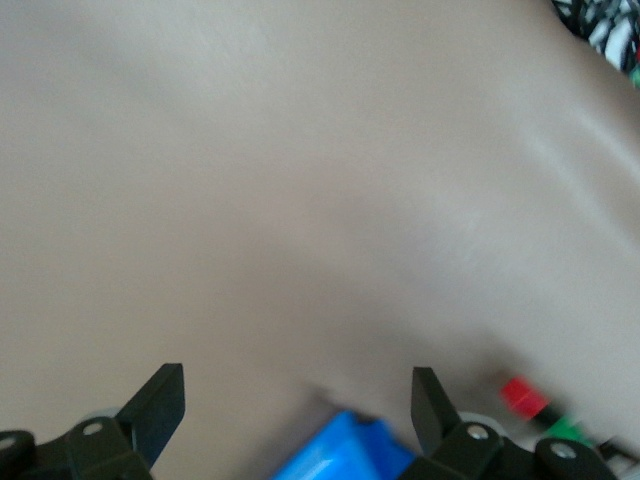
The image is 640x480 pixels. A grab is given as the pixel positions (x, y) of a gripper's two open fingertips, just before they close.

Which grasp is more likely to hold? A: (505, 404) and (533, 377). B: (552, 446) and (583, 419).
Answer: A

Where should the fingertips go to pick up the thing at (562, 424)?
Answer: [[510, 412], [539, 382]]

